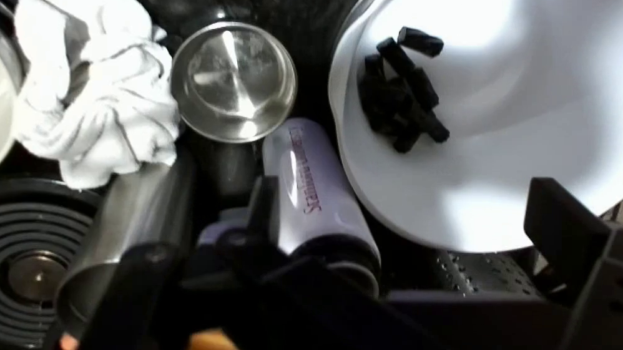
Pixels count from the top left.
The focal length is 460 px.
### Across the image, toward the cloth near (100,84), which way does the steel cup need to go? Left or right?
Left

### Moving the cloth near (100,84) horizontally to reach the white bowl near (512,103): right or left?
Right

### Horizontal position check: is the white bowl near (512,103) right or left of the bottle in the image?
Right

